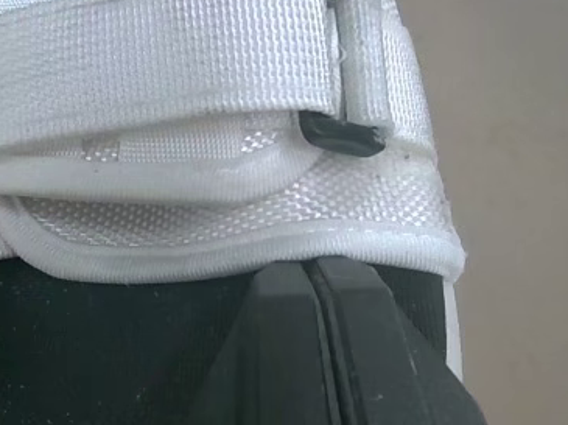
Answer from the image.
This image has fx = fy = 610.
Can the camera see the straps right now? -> yes
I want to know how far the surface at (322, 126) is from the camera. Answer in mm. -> 94
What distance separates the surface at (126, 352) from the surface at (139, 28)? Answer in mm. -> 51
